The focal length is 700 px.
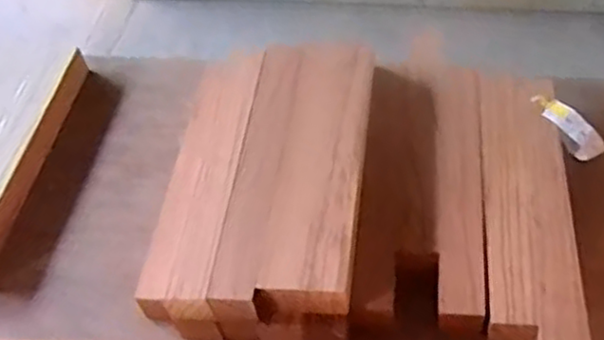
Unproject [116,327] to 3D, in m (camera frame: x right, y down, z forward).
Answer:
(-0.203, 0.173, 0.788)

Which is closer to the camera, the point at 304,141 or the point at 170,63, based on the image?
the point at 304,141

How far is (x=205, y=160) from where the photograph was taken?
0.812 m

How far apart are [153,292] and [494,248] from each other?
0.361 metres

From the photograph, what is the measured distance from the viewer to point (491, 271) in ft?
2.380

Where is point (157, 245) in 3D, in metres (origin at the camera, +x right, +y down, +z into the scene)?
(-0.156, 0.082, 0.777)

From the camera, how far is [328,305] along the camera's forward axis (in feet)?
2.301

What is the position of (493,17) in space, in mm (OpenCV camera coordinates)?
(549, -436, 1993)

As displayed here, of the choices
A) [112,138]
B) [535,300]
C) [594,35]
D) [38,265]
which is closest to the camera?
[535,300]

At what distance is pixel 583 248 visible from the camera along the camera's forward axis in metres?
0.782

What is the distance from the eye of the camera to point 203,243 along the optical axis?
2.416ft

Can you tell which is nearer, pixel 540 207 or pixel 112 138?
pixel 540 207

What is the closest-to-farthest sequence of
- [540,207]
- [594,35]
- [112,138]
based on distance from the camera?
1. [540,207]
2. [112,138]
3. [594,35]

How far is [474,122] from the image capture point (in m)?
0.853

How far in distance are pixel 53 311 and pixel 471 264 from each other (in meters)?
0.469

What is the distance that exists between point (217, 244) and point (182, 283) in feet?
0.171

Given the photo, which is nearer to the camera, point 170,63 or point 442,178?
point 442,178

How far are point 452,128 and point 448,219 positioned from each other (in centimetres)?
13.3

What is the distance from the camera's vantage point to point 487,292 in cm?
71.4

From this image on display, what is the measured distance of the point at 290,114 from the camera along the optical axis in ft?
2.744

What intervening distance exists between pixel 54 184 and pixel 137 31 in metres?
1.500

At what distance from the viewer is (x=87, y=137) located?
101.1 cm

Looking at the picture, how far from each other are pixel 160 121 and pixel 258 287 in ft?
1.309
